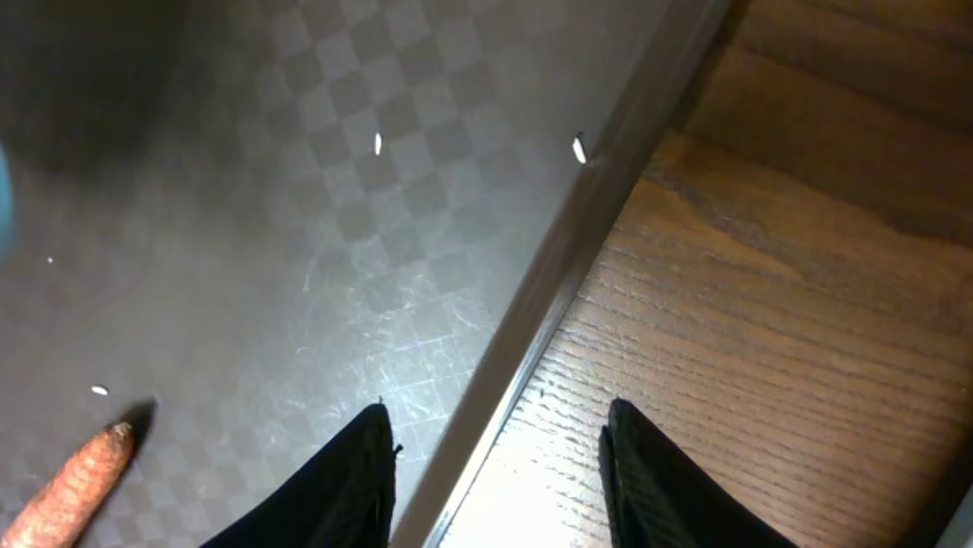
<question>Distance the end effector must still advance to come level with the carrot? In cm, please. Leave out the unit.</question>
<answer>7.3</answer>
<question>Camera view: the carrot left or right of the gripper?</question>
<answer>left</answer>
